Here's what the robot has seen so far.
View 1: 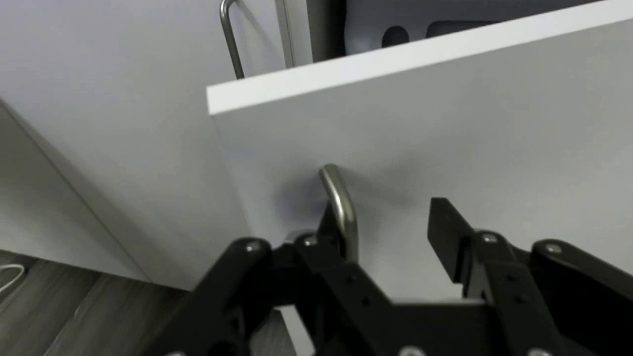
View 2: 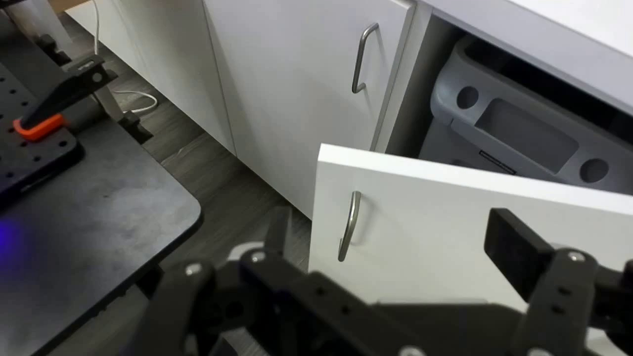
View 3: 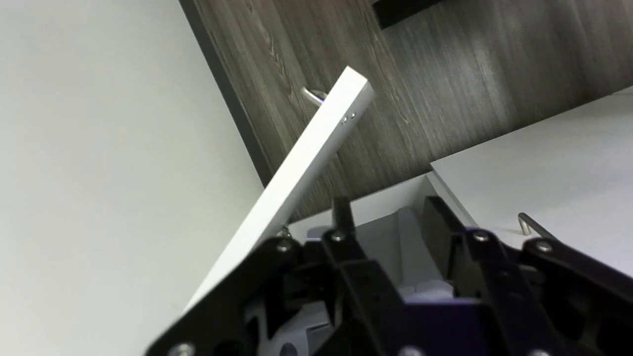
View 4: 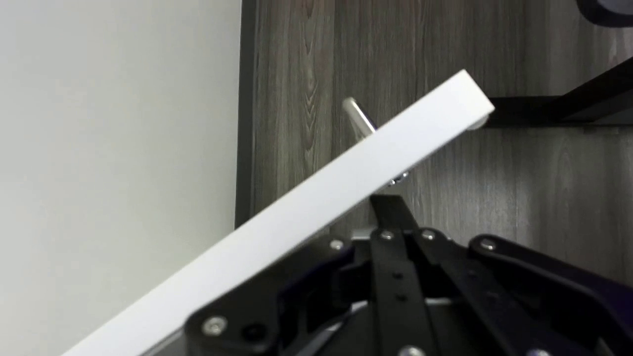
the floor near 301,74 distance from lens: 962mm
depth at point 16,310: 360mm
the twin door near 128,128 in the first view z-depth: 517mm
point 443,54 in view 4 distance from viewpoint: 899mm
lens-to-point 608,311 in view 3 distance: 97mm
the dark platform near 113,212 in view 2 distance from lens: 350mm
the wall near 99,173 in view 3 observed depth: 532mm
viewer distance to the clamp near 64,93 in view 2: 372mm
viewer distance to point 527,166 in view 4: 858mm
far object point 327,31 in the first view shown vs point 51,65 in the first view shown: point 51,65 in the first view shown
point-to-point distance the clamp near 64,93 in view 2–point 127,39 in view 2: 979mm
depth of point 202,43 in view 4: 765mm
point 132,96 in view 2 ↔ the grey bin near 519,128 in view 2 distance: 1356mm
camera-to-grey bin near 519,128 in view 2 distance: 496mm
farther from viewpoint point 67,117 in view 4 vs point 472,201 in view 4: point 472,201 in view 4
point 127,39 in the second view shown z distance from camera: 1198mm
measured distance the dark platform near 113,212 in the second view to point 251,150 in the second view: 737mm
